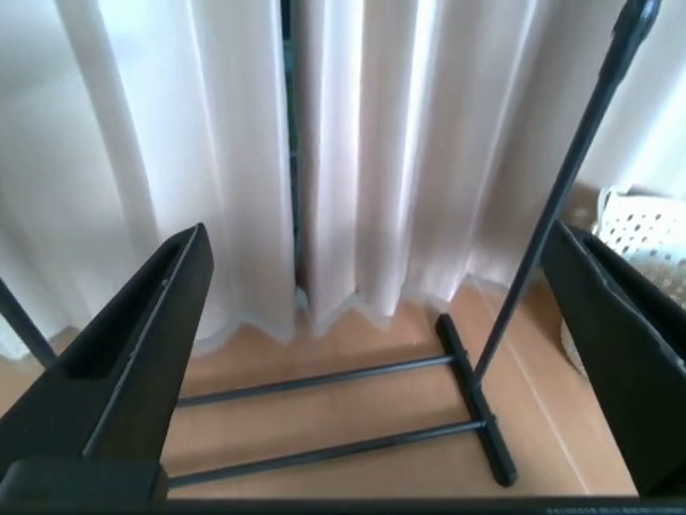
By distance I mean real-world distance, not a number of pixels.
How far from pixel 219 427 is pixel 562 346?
32.63 inches

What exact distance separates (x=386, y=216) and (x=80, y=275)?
0.627 metres

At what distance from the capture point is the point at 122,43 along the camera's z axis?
2.043 feet

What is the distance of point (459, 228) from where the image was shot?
102.5 centimetres

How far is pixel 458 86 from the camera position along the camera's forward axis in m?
0.820

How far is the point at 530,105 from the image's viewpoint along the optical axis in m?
0.912

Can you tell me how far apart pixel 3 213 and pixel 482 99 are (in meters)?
0.880

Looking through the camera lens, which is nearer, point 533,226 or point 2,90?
point 2,90

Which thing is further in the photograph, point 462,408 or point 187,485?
point 462,408

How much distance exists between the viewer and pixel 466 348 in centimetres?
113.7

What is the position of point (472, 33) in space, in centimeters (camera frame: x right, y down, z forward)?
(20.9, -36.2, 74.9)

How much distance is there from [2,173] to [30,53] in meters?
0.225

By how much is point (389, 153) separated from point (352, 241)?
0.852 ft

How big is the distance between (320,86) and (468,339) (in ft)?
2.400

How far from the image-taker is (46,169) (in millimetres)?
760

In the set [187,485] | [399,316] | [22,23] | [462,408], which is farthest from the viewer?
[399,316]

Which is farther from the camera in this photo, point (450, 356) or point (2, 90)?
point (450, 356)

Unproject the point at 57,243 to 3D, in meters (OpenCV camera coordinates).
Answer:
(-0.533, -0.026, 0.868)

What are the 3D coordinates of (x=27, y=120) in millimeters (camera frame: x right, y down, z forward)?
(-474, -205, 697)

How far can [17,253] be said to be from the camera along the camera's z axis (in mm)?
911

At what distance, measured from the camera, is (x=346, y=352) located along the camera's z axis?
1.123 meters

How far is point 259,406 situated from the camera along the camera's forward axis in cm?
101.7

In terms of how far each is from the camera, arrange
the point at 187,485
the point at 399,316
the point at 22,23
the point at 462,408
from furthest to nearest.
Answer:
the point at 399,316 → the point at 462,408 → the point at 187,485 → the point at 22,23
